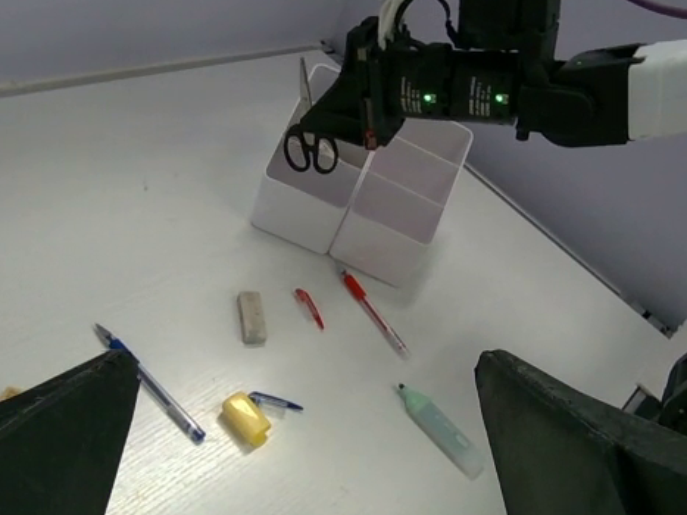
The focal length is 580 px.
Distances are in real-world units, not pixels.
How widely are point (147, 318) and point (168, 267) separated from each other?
0.217 ft

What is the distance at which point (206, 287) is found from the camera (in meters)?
0.550

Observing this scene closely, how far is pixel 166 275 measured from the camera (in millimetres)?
543

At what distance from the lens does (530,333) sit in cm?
66.5

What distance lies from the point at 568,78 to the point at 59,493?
16.48 inches

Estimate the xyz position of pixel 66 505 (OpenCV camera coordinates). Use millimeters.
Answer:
(-54, 48, 107)

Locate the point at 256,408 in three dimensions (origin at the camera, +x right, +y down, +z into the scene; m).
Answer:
(-0.071, 0.123, 0.462)

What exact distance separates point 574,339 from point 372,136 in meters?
0.363

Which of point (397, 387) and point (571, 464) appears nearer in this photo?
point (571, 464)

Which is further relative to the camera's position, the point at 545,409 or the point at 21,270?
the point at 21,270

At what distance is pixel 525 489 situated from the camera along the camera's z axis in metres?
0.114

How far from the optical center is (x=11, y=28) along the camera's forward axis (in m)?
0.644

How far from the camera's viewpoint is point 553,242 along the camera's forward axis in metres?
0.842

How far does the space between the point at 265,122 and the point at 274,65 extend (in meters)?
0.164

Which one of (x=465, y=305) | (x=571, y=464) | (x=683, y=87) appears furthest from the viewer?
(x=465, y=305)

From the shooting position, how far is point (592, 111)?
1.363 feet

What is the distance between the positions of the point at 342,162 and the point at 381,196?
55 mm

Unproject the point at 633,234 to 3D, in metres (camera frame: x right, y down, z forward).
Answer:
(0.395, -0.030, 0.795)

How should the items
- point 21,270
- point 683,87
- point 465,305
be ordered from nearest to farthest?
1. point 683,87
2. point 21,270
3. point 465,305

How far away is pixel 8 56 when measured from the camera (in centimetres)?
66.2

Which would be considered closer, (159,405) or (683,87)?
(683,87)

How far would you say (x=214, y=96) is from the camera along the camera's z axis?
784 millimetres

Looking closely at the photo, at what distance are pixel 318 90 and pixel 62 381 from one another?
1.895 ft
